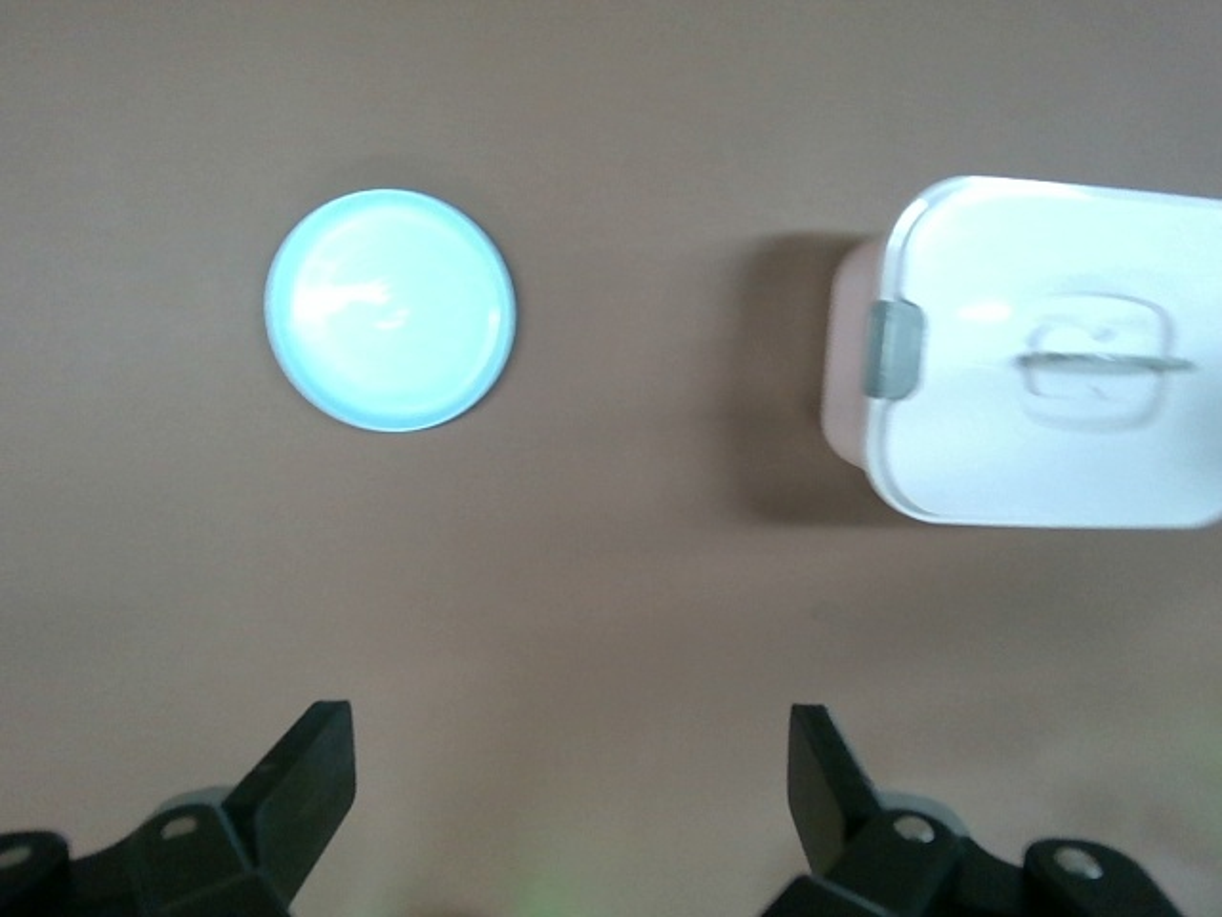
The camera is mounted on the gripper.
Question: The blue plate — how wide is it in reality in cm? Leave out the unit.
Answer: 19.2

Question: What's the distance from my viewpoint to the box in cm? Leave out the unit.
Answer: 51.5

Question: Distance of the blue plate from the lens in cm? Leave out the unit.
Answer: 58.3

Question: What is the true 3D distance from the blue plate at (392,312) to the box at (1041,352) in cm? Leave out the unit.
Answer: 48.2

